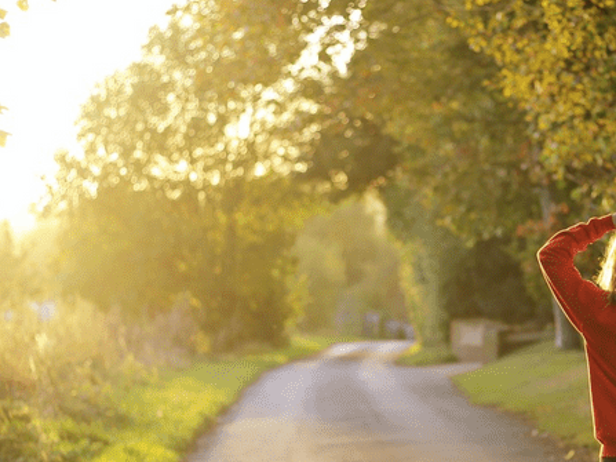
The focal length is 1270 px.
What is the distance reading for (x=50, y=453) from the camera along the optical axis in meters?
14.6

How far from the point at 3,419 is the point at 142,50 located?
26840 millimetres

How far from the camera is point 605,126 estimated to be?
15.7 metres

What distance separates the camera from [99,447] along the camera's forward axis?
16.4m

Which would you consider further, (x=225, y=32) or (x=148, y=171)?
(x=148, y=171)

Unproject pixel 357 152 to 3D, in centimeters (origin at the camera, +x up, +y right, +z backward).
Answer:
(245, 157, -3993)

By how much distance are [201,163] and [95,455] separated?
27.0 metres

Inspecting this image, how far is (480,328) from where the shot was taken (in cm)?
4218

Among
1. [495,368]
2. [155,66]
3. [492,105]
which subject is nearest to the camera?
[492,105]

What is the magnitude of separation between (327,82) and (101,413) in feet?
49.8

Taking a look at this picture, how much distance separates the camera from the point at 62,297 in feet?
141

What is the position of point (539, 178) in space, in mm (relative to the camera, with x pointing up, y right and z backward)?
(956, 4179, -22738)

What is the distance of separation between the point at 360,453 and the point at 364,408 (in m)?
7.55

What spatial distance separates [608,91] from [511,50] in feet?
4.86

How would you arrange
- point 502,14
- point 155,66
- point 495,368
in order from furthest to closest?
point 155,66, point 495,368, point 502,14

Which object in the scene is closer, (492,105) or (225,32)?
(225,32)

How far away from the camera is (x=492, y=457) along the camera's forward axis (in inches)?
629

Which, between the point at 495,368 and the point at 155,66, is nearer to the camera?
the point at 495,368

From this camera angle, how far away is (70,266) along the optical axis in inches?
1738

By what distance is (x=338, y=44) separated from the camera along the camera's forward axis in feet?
60.3

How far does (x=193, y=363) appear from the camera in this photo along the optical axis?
37215 mm

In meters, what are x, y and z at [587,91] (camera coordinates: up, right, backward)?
(1.74, 3.47, -15.61)

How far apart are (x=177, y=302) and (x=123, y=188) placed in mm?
4091
